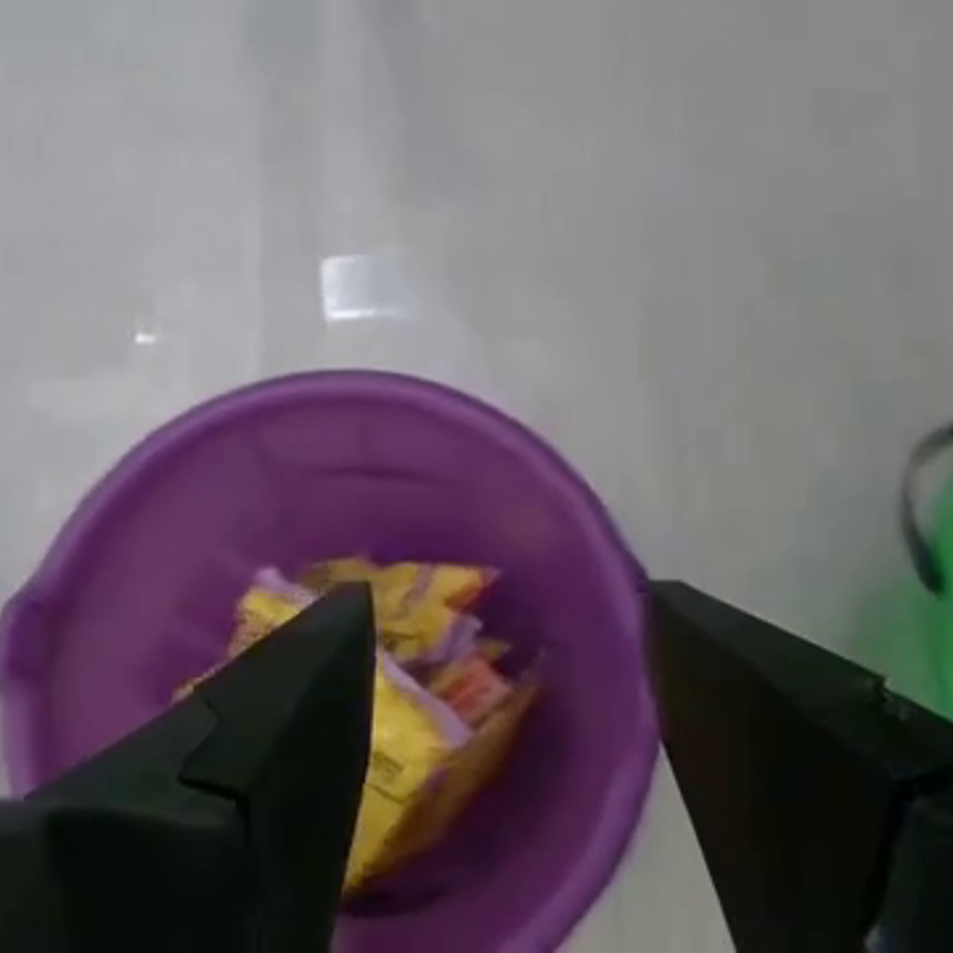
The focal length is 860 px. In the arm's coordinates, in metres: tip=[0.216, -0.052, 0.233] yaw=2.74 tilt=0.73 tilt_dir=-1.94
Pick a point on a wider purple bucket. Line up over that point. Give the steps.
Wider purple bucket: at (340, 461)
Spot straight below the gripper: (486, 746)
Gap right in the image ≈ -0.044 m
Gap up in the image ≈ 0.083 m
Image right, in the arm's axes = (cos(yaw), sin(yaw)) = (cos(2.74), sin(2.74)) = (-0.920, 0.391)
Image up, in the arm's axes = (-sin(yaw), cos(yaw)) = (-0.391, -0.920)
Move = gap right × image right + gap up × image up = -0.044 × (-0.920, 0.391) + 0.083 × (-0.391, -0.920) = (0.008, -0.094) m
New position = tip + move = (0.216, -0.052) + (0.008, -0.094) = (0.224, -0.146) m
Length of the move = √(0.008² + (-0.094)²) = 0.094 m
Lined up before moving (within 0.02 m)? 0.094 ≥ 0.02, so no
